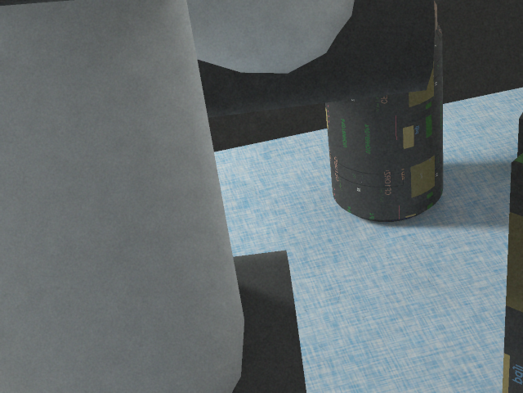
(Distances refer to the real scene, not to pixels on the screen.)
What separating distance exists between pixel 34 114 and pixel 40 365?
0.08 metres

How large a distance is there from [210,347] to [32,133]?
0.11m

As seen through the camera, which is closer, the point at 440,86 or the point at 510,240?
the point at 510,240

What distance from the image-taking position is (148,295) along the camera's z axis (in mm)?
222

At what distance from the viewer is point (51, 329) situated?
217 millimetres

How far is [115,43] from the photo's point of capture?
0.557ft

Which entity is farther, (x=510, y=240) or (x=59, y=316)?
(x=510, y=240)

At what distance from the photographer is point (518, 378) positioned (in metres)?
0.45

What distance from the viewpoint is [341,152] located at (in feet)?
2.17

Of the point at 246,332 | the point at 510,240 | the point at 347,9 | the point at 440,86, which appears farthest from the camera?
the point at 440,86

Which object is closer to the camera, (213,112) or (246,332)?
(246,332)

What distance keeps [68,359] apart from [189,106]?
2.66 inches

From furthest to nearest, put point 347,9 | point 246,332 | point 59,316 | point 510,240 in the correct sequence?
point 510,240
point 347,9
point 246,332
point 59,316

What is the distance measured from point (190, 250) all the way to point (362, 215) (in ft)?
1.50

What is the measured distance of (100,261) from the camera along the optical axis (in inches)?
8.02

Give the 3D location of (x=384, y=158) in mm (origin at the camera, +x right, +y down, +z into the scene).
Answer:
(80, -25, 646)

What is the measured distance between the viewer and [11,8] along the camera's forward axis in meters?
0.15

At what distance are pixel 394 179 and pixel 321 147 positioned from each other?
5.00 inches

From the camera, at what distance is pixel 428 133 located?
646 mm

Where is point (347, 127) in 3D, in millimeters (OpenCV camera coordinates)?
(56, -45, 644)

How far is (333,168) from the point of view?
26.82 inches

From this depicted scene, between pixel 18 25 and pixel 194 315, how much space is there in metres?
0.11

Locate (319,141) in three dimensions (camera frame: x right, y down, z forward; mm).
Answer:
(46, -43, 780)
